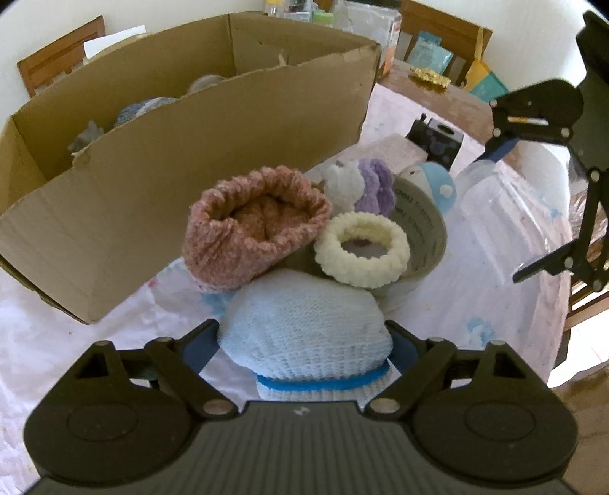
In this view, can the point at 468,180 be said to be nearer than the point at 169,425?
No

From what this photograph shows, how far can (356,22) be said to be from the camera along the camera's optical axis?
0.305 m

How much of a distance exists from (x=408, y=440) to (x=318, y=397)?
71mm

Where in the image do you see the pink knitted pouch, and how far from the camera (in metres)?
(255, 227), 0.117 metres

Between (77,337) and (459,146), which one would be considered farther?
(459,146)

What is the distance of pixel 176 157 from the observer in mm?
127

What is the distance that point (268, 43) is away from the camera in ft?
0.830

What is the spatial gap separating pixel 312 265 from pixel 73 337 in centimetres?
17.2

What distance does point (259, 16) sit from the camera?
8.98 inches

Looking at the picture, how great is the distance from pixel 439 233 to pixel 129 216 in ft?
0.563

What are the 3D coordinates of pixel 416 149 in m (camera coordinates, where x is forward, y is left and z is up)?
(0.219, -0.103, 0.094)

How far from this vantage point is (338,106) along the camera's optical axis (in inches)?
7.72

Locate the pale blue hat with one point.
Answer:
(304, 327)

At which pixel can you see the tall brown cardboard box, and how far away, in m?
(198, 152), 0.136 m

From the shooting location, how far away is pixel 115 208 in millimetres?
119

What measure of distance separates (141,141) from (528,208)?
34.5 cm

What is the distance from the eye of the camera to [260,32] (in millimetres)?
247

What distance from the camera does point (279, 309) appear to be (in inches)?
4.53

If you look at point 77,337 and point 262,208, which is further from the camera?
point 77,337

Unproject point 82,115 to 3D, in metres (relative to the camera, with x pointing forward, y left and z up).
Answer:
(0.212, 0.230, 0.154)
